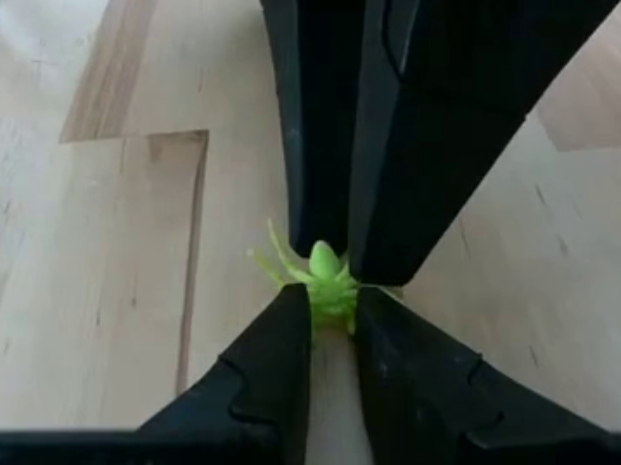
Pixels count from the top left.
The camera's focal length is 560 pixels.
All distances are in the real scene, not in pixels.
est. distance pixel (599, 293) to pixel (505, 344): 2.3 centimeters
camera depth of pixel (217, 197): 13.5 centimeters
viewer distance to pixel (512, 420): 6.1 centimeters
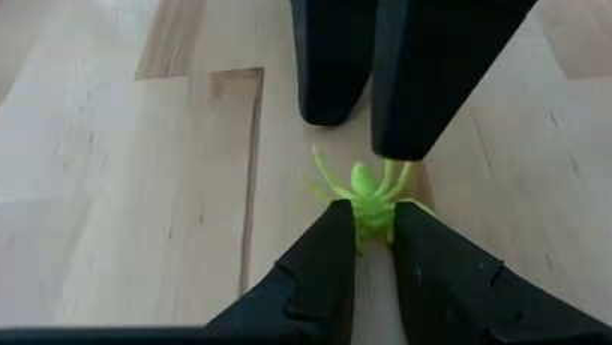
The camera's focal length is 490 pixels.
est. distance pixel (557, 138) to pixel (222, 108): 9.2 centimeters
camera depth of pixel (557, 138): 11.9 centimeters
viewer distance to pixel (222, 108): 14.3 centimeters
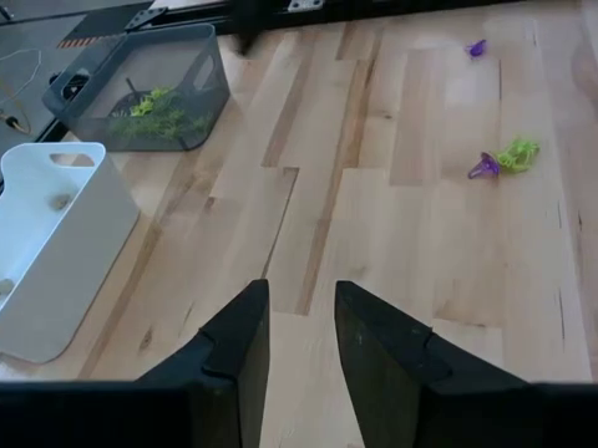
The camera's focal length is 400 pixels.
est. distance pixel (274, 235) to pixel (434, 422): 30.7 centimeters
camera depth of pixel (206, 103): 45.9 centimeters
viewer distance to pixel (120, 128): 45.6 centimeters
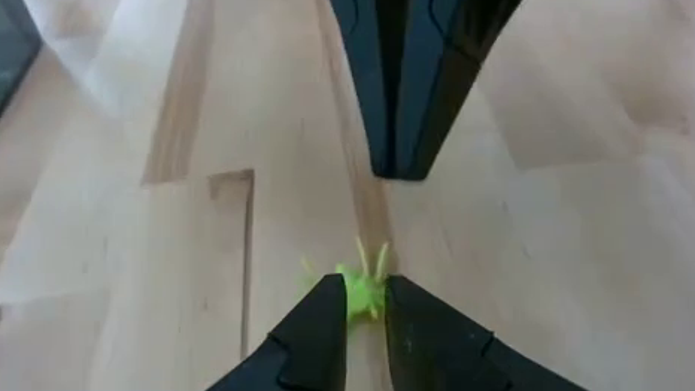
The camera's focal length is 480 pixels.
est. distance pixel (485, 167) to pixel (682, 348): 7.2 centimeters
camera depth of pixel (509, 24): 21.6 centimeters
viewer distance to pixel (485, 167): 16.0 centimeters
